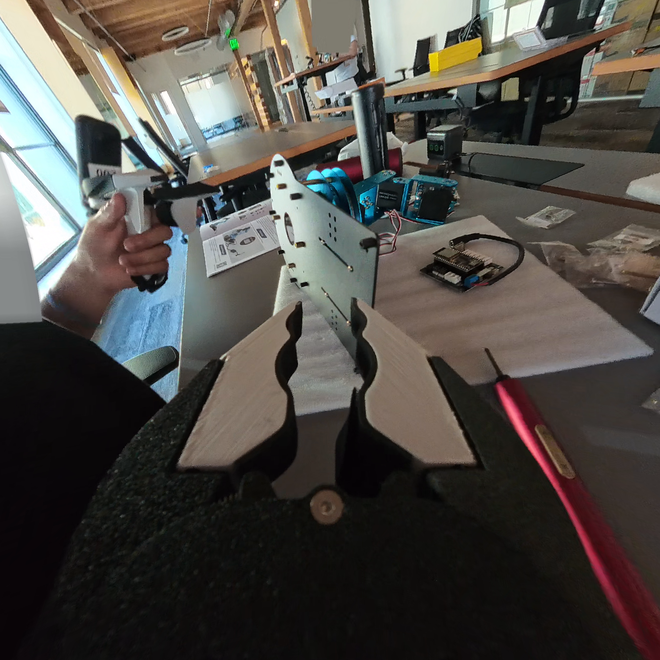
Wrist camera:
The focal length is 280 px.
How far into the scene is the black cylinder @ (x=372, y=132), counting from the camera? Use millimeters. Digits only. 493
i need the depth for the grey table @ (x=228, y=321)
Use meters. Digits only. 0.382
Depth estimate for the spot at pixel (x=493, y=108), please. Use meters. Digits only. 1.914
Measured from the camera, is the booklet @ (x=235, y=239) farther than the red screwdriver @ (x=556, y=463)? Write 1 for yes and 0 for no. 1
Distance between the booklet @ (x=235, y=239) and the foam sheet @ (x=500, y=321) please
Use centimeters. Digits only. 54.6
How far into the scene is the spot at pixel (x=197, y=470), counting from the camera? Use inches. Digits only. 2.4
